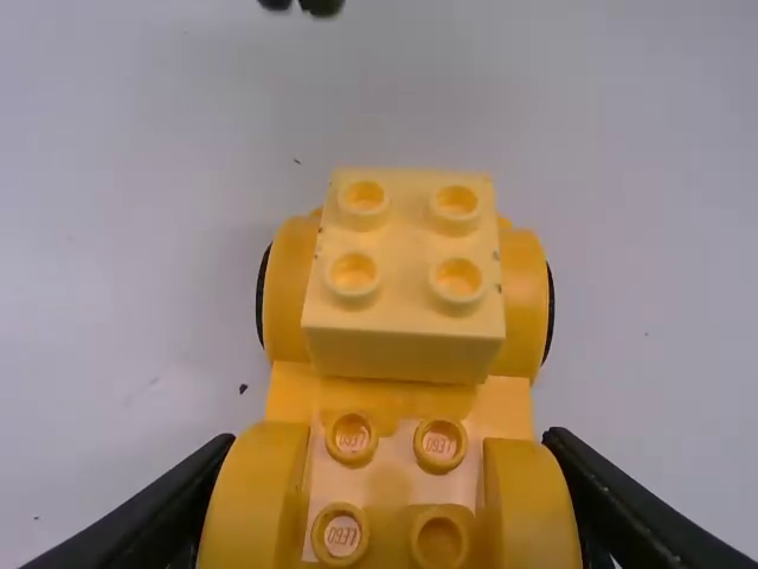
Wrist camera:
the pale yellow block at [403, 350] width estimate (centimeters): 3.2
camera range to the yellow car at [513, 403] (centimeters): 8.9
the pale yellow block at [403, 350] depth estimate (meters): 0.077
